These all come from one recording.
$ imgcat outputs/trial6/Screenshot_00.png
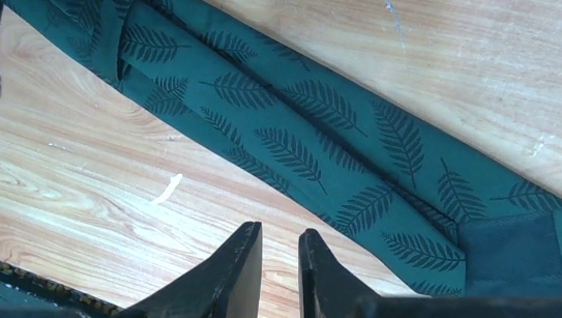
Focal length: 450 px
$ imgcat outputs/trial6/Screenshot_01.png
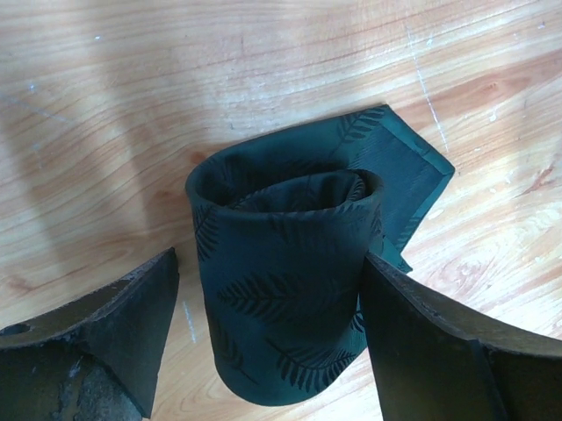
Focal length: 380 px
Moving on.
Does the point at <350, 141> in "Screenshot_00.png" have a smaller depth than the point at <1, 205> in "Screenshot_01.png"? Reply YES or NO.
NO

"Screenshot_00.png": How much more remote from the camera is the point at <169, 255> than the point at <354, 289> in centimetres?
~19.7 cm

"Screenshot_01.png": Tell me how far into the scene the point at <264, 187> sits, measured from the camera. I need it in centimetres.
~14.9 cm

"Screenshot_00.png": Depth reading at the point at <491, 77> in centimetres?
~18.2 cm

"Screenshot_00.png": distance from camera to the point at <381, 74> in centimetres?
~19.7 cm

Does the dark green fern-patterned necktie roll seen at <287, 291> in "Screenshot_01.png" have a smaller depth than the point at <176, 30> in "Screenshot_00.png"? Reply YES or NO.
YES

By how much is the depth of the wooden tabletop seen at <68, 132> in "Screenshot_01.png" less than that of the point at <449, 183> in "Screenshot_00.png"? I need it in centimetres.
7.9 cm

